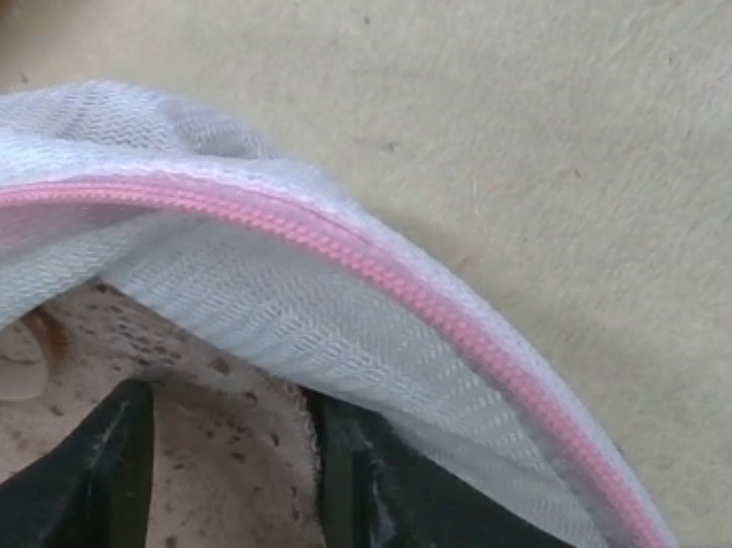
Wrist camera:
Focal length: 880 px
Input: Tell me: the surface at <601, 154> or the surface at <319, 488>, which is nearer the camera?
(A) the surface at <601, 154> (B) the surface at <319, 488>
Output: (B)
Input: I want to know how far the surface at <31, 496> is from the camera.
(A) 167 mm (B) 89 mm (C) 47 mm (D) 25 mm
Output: (B)
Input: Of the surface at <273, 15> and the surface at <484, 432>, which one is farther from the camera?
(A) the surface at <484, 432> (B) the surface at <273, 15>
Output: (B)
